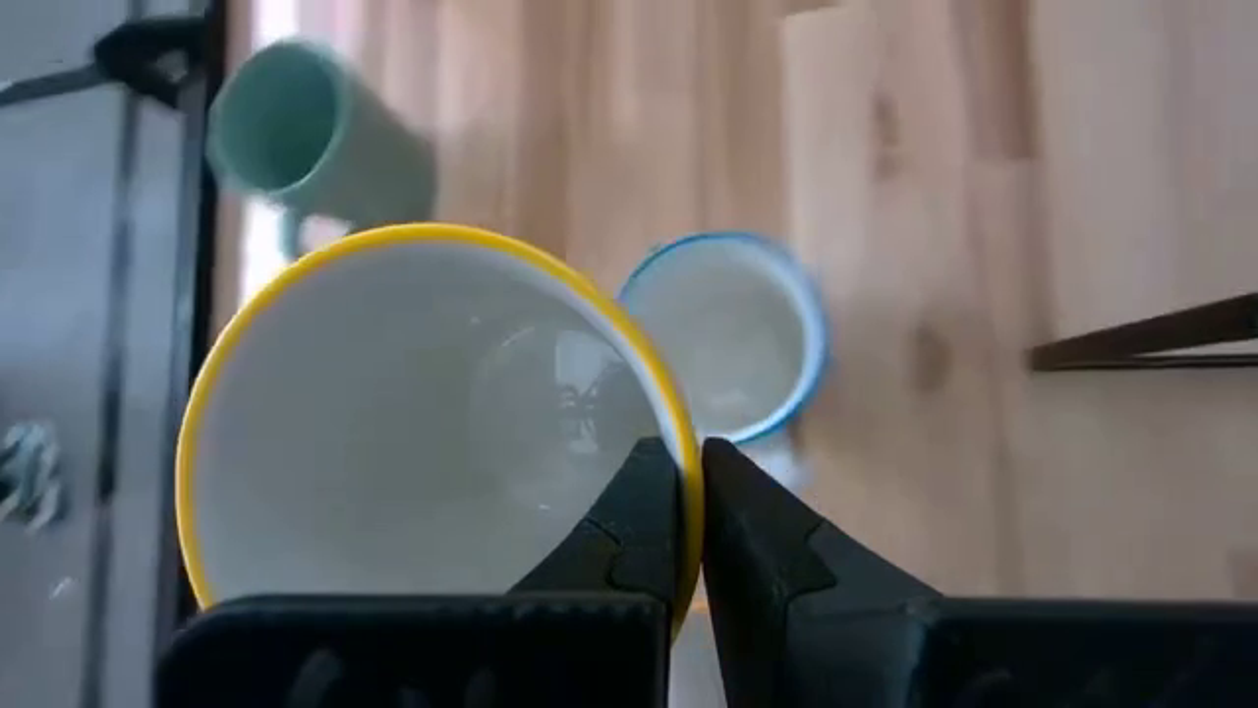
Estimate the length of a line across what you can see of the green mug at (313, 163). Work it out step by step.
Physical size: about 7.6 cm
Opposite edges: (275, 202), (378, 99)
Size in pixels = sqrt((378 - 275)^2 + (202 - 99)^2) = 146 px
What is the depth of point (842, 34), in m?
0.355
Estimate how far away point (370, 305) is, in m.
0.113
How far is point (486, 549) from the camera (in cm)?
13.4
